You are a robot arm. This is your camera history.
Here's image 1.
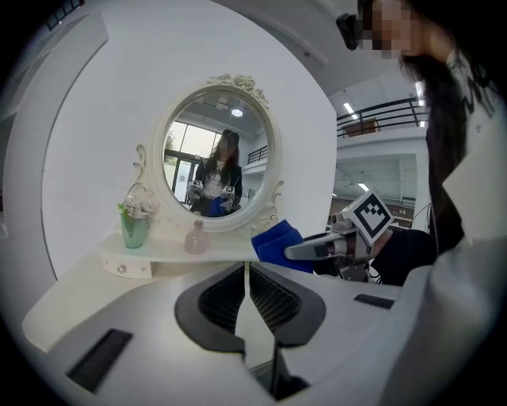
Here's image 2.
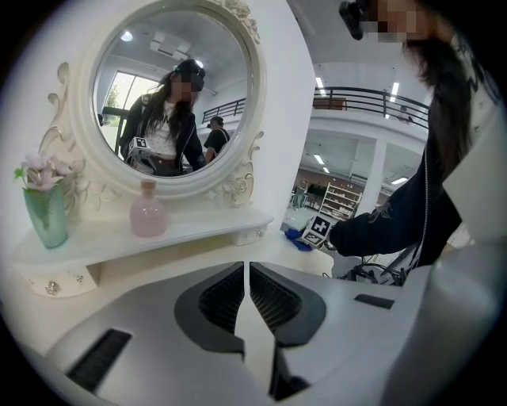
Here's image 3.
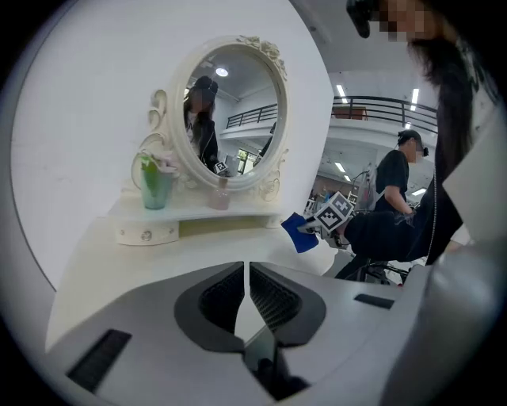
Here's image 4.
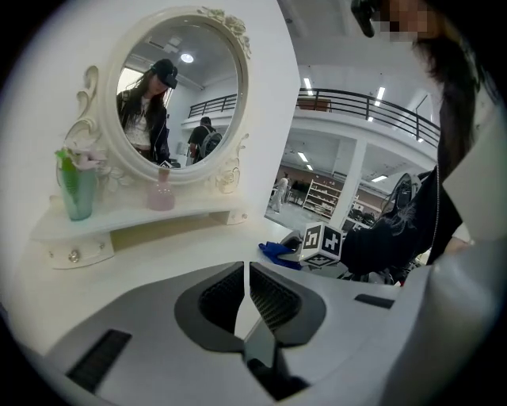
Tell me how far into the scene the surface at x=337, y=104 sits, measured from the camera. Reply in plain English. The camera is separated from the surface at x=337, y=104 by 84.2in.
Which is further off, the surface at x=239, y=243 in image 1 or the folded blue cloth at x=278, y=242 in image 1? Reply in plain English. When the surface at x=239, y=243 in image 1 and the folded blue cloth at x=278, y=242 in image 1 are compared by camera distance, the farther is the surface at x=239, y=243 in image 1.
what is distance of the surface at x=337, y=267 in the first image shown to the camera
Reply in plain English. Along the camera's viewing axis, the surface at x=337, y=267 in the first image shown is 7.1in out.
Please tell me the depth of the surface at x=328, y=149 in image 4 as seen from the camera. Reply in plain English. In camera coordinates, the surface at x=328, y=149 in image 4 has a depth of 131.1in.
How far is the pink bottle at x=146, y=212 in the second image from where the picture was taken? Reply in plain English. The pink bottle at x=146, y=212 in the second image is at a depth of 7.3in.
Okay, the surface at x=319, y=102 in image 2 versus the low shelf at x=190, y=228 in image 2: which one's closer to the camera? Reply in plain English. In the depth comparison of the surface at x=319, y=102 in image 2 and the low shelf at x=190, y=228 in image 2, the closer one is the low shelf at x=190, y=228 in image 2.
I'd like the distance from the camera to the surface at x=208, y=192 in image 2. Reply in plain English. The picture puts the surface at x=208, y=192 in image 2 at a depth of 14.3in.
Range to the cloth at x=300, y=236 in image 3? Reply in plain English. The estimated depth of the cloth at x=300, y=236 in image 3 from the camera is 16.5in.
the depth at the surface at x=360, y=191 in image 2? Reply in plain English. The range from the camera to the surface at x=360, y=191 in image 2 is 135.4in.
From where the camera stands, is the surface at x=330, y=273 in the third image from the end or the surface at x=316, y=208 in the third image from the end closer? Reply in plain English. Measured from the camera, the closer of the surface at x=330, y=273 in the third image from the end and the surface at x=316, y=208 in the third image from the end is the surface at x=330, y=273 in the third image from the end.
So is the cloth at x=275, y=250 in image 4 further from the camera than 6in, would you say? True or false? true
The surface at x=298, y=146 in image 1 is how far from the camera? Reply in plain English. Looking through the camera, the surface at x=298, y=146 in image 1 is about 23.9in away.
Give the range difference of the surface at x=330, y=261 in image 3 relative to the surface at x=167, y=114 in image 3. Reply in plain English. The distance from the camera to the surface at x=330, y=261 in image 3 exceeds that to the surface at x=167, y=114 in image 3 by 6.8in.
